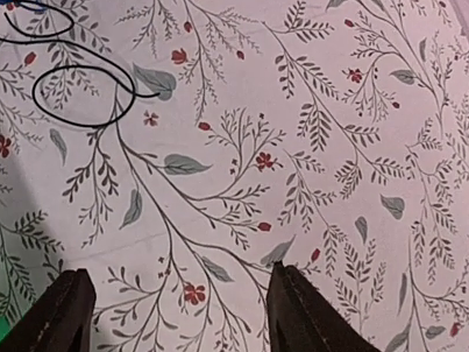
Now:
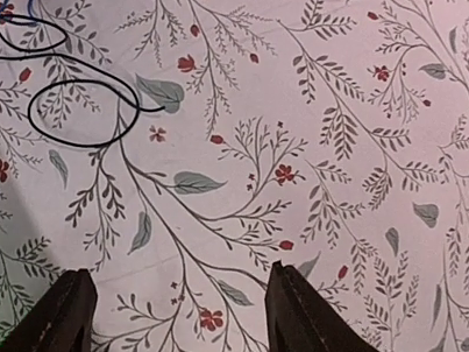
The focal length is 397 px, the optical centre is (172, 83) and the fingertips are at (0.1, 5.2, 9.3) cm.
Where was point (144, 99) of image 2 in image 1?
[140, 86]
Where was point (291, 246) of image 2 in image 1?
[269, 228]
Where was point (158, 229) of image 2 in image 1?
[148, 206]
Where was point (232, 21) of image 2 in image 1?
[221, 20]
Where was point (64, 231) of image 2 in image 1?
[61, 205]
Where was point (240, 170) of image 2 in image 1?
[224, 155]
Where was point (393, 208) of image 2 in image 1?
[363, 198]
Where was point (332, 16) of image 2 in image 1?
[312, 22]
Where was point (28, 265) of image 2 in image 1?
[25, 237]
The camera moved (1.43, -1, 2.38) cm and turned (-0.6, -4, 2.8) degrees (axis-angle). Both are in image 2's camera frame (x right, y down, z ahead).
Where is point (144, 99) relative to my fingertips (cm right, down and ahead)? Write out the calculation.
Match in image 1: (140, 86)
Lens distortion: small
Without the rotation = (140, 86) rotated by (0.6, 4, -2.8) degrees = (168, 83)
Shift in x = 168 - 144 = 24 px
Pixels from centre = 168 - 172 = -4 px
Depth = (focal length · move right - pixels from centre · move ahead) / shift = (397 · 1.43 - (-4) · 2.38) / 24 = (567.71 - (-9.52)) / 24 = 577.23 / 24 = 24.1 cm
Right of the camera = (x - centre x) · depth / focal length = (144 - 172) · 24.1 / 397 = -1.7 cm
Down from the camera = (y - centre y) · depth / focal length = (99 - 83) · 24.1 / 397 = 1.0 cm
Offset = (right, down, depth) - fingertips = (-1.7, 1.0, 24.1) - (0.1, 5.2, 9.3) = (-1.8, -4.2, 14.8) cm
Between the fingers? no
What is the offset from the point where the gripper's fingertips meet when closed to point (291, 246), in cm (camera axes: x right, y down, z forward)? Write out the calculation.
Match in image 1: (269, 228)
Lens distortion: too large to triangulate
Estimated depth ≈ 23.7 cm
Right of the camera ≈ 7.8 cm
Down from the camera ≈ 10.7 cm
Offset = (right, down, depth) - fingertips = (7.8, 10.7, 23.7) - (0.1, 5.2, 9.3) = (7.7, 5.5, 14.4) cm
Between the fingers? no
